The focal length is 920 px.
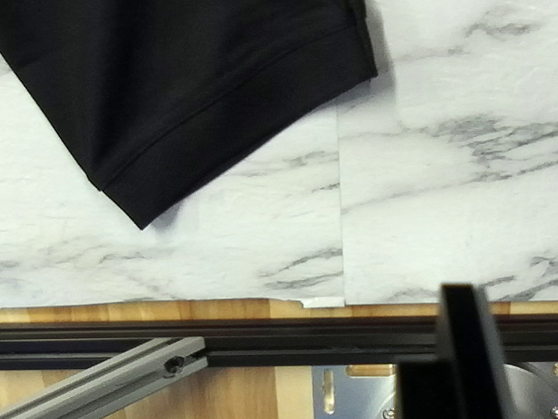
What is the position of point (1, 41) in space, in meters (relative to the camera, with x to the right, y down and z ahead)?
(-0.129, -0.078, 0.457)

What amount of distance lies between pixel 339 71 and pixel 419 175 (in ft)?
0.23

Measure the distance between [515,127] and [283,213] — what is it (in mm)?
125

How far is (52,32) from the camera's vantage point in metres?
0.45

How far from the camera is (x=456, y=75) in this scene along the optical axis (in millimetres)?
448

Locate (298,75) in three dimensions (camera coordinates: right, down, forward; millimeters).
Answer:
(10, -62, 447)

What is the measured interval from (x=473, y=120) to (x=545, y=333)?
12.6 centimetres

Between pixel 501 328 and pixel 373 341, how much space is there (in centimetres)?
7.1

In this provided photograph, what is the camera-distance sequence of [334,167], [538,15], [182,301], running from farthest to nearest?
[182,301] → [334,167] → [538,15]

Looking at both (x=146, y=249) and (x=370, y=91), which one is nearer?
(x=370, y=91)

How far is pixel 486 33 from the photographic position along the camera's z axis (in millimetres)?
438

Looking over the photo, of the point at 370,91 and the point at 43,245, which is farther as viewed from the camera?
the point at 43,245

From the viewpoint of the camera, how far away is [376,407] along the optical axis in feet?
1.74

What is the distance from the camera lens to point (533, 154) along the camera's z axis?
1.506 ft

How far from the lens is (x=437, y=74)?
1.469ft

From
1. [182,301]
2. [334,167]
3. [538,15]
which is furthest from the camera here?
[182,301]

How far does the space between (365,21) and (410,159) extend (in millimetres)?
72

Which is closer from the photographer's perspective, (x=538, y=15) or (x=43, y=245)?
(x=538, y=15)

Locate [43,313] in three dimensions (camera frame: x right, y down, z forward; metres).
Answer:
(-0.129, 0.058, 0.520)

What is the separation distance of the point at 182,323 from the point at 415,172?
15.4 cm

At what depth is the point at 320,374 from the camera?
522 mm

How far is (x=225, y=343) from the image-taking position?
0.51 meters

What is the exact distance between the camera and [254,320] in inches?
20.10
